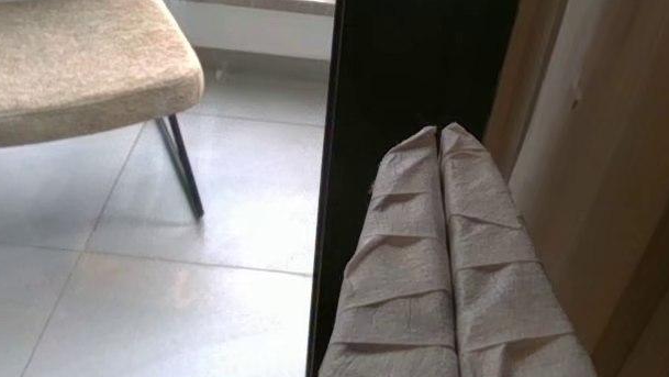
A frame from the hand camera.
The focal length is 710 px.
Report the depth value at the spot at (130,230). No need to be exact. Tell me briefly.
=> It's about 1.7 m away.
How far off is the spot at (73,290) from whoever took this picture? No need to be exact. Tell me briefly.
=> Looks like 1.6 m.
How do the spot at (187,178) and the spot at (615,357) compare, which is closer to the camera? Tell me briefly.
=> The spot at (615,357).
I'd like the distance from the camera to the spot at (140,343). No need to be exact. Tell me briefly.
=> Depth: 1.5 m.
